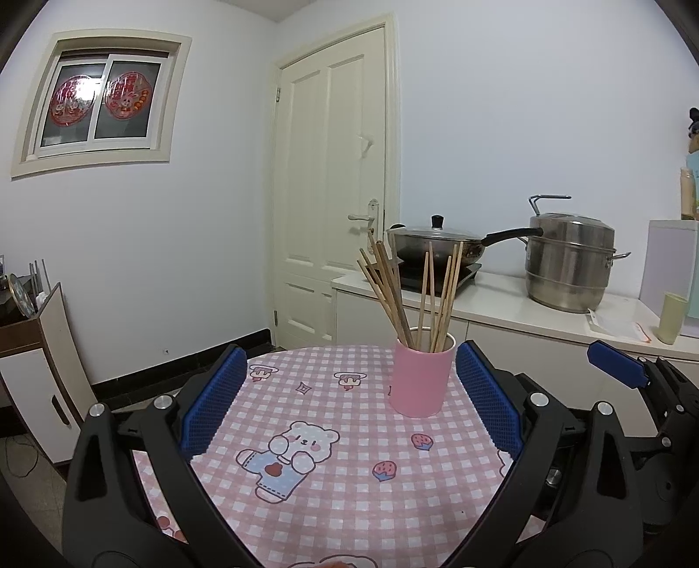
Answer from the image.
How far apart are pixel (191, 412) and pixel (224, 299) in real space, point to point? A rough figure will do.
Approx. 141 cm.
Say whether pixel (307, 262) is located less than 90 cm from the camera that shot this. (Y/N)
N.
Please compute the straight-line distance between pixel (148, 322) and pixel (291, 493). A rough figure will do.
Approx. 123 cm.
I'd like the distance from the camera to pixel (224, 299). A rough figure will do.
Approx. 132 cm.
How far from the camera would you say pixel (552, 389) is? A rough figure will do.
Approx. 38 cm.
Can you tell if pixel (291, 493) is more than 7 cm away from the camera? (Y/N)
Y.
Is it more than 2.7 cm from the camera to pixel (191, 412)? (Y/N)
Y.
